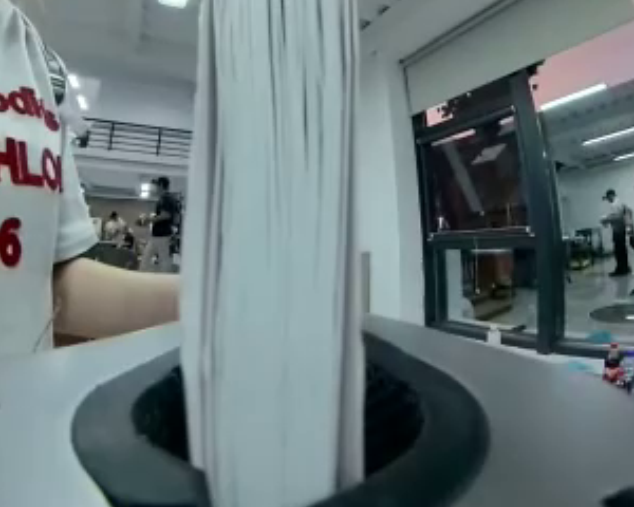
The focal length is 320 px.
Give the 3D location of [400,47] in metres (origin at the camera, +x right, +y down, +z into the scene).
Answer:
(0.763, -1.704, 2.301)

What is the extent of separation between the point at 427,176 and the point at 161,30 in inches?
108.96

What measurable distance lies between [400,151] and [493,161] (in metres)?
0.74

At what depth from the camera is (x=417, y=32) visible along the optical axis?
6.861 feet

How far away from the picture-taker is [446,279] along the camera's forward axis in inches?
109.44

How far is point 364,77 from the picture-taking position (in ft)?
8.60

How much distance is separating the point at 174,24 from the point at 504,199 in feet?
10.05

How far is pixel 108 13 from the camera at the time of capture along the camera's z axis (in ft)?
6.04

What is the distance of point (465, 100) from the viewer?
212.3cm

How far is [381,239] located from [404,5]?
1930 millimetres

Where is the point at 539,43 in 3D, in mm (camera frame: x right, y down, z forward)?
(1450, -1187, 1489)

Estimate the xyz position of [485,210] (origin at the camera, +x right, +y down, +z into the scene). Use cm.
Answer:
(122.2, -26.0, 221.0)

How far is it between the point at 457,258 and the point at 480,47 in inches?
70.63

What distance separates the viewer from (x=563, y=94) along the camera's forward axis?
5.348 feet

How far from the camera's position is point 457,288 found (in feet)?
9.43

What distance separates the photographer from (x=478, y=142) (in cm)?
216.9

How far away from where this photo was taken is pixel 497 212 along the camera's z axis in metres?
2.12

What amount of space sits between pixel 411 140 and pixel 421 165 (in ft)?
0.77
